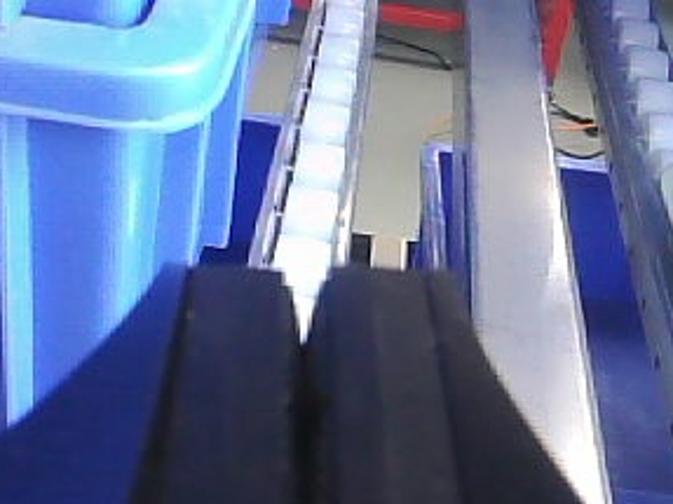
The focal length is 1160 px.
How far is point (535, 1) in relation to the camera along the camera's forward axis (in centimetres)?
69.8

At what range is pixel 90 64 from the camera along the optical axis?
0.771 ft

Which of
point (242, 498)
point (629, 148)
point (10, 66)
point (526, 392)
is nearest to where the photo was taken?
point (242, 498)

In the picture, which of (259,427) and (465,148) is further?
(465,148)

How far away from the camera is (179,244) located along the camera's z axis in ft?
1.08

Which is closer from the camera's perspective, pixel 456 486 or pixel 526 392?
pixel 456 486

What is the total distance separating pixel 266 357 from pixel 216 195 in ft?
0.98

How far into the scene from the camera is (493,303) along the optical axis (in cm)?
44.7

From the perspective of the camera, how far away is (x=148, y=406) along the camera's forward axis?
0.09m

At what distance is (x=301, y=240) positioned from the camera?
471 mm

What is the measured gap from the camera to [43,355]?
304 millimetres

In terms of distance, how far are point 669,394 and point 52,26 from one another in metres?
0.30

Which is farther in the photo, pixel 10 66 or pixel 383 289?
pixel 10 66

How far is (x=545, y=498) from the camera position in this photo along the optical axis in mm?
84

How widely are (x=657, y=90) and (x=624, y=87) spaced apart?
17mm

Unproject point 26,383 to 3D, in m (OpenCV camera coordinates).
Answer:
(-0.081, 0.034, 0.307)

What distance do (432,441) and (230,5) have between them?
0.20m

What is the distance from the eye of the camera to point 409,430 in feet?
0.30

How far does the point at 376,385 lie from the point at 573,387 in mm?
331

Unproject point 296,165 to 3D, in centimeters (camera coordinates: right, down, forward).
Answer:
(-1.8, -3.9, 52.0)

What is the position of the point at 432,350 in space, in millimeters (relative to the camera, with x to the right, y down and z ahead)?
(8, 8, 101)

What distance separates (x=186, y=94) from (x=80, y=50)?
0.079 ft

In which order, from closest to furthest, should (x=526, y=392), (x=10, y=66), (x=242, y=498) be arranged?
(x=242, y=498) → (x=10, y=66) → (x=526, y=392)
